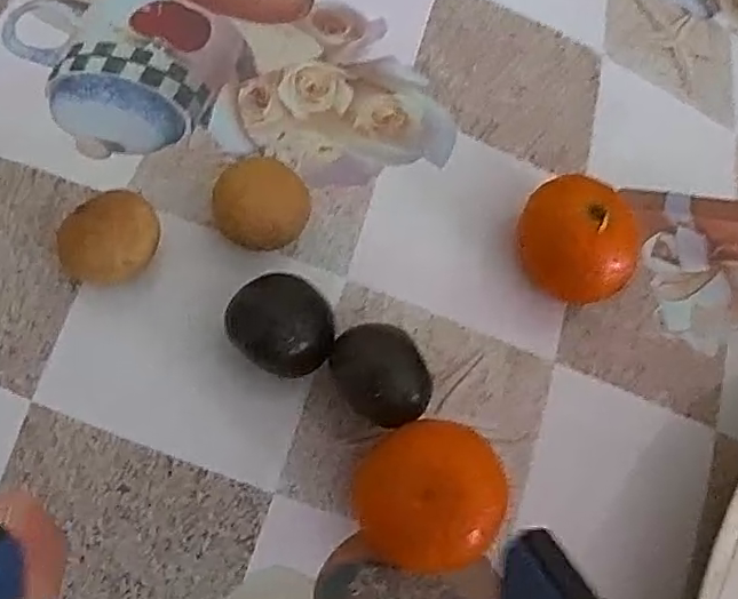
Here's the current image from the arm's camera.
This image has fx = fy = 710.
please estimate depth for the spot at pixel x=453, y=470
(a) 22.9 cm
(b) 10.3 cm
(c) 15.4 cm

(c)

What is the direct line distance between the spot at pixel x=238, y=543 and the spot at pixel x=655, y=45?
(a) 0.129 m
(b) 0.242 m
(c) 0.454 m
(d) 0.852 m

(b)

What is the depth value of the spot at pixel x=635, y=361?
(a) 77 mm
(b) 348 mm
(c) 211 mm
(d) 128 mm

(c)

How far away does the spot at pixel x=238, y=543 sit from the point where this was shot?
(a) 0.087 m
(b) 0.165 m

(b)

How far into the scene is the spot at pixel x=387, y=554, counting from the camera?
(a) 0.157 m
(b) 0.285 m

(a)

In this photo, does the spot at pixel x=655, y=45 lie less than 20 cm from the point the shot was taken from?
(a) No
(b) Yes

(a)

